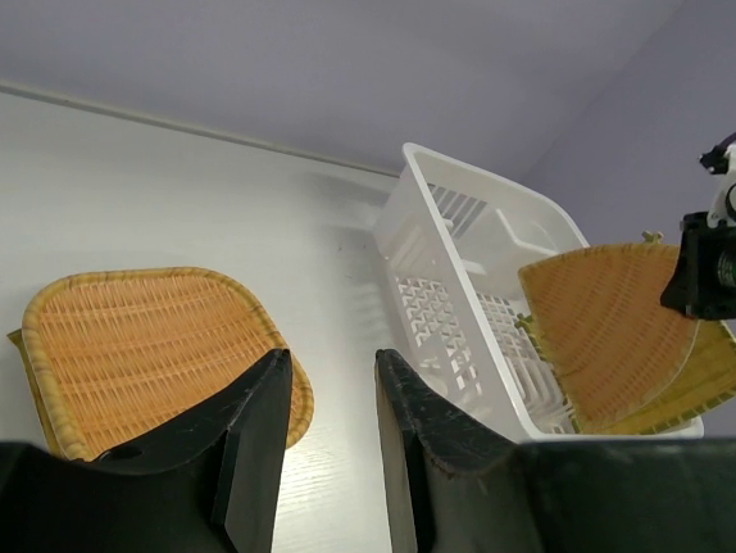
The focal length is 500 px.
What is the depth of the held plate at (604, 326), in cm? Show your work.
True size ≈ 23.0 cm
Opposite edges: (582, 248), (679, 424)
Size in pixels = √((679 − 582)² + (424 − 248)²) = 201 px
Depth = focal length × true size ÷ size in pixels = 500 × 23.0 ÷ 201 = 57.2 cm
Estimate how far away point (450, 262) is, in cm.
52.6
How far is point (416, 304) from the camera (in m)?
0.67
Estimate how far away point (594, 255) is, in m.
0.60
